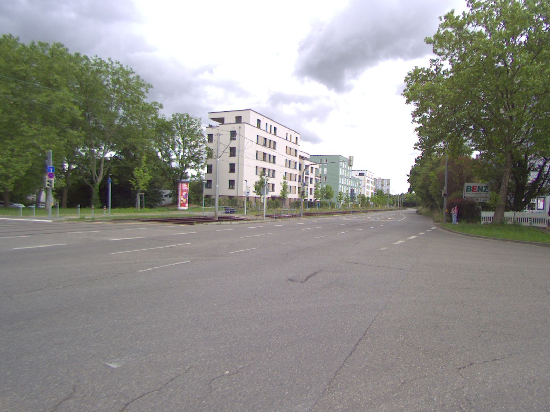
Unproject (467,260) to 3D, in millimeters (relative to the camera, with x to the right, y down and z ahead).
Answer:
(5113, 1390, 8751)

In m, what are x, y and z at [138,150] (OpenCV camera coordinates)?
(-19.15, -7.55, 48.64)

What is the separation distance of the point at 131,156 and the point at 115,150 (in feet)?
14.8

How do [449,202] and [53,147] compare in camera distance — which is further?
[53,147]

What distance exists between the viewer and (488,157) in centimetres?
2607

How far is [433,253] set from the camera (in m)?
9.80

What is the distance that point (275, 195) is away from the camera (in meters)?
67.5

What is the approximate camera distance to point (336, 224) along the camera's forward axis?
2231 cm

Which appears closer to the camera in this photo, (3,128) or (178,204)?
(3,128)

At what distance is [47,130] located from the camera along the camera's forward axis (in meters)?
32.7

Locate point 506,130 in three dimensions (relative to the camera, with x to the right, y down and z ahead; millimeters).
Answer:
(15899, -4965, 22521)

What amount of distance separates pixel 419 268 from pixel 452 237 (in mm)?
8736

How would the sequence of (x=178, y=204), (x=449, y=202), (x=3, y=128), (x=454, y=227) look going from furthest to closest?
(x=178, y=204) → (x=3, y=128) → (x=449, y=202) → (x=454, y=227)

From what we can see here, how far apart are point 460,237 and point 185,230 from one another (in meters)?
12.8

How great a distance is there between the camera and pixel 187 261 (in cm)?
787

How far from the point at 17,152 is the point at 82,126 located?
10.2 m

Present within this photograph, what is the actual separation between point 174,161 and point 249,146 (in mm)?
13482

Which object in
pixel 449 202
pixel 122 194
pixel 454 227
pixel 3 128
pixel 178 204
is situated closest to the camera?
pixel 454 227

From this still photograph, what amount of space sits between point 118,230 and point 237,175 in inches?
1837

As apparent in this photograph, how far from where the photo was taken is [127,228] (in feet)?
55.3

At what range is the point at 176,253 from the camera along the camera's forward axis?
8.96m

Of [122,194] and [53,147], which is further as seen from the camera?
[122,194]

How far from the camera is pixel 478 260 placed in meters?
8.68
